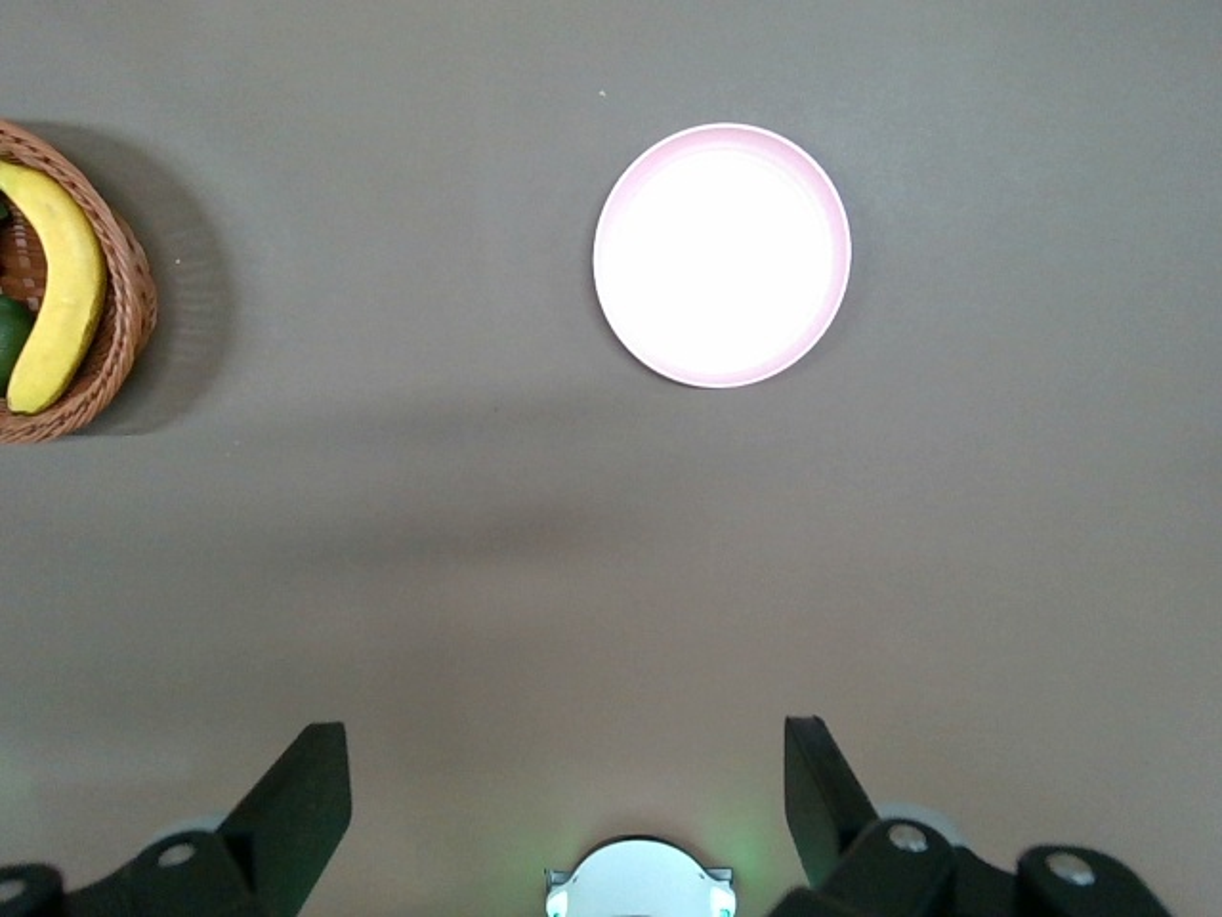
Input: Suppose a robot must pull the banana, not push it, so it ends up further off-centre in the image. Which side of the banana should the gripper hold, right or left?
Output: Left
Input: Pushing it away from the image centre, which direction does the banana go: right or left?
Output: Left
